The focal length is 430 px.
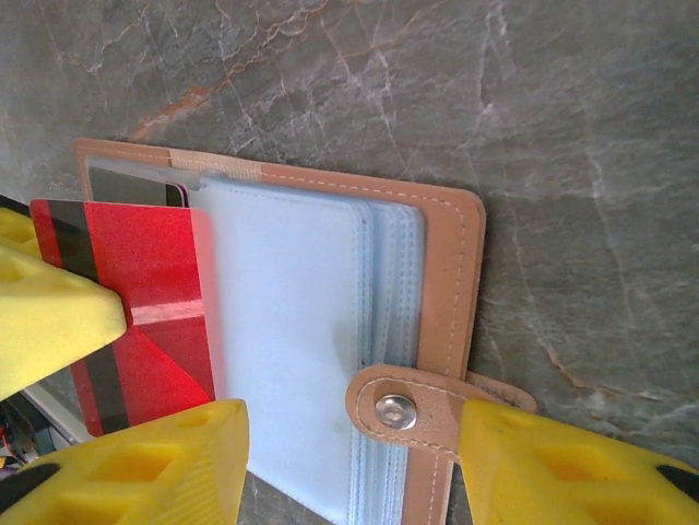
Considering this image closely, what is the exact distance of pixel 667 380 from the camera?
0.074 metres

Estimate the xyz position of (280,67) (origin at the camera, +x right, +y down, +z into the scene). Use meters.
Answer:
(-0.018, -0.047, 0.104)

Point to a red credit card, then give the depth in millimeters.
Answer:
(142,284), 124 millimeters

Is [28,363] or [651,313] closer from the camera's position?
[651,313]

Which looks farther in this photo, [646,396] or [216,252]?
[216,252]

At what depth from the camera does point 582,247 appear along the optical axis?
0.250 ft

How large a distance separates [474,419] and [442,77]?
6.7cm

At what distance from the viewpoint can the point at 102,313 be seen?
0.398 ft

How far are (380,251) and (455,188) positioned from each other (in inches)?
0.81

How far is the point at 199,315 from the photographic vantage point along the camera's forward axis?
0.422ft

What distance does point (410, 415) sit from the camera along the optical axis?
99 mm

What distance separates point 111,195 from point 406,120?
120 millimetres

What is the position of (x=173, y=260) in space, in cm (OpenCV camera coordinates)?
(-5.2, 0.1, 12.2)

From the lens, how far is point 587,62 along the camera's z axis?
68 millimetres

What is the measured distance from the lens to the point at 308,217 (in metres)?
0.099

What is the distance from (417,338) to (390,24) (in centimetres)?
6.7

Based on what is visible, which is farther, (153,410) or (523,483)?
(153,410)

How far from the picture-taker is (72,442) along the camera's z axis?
1.020 ft
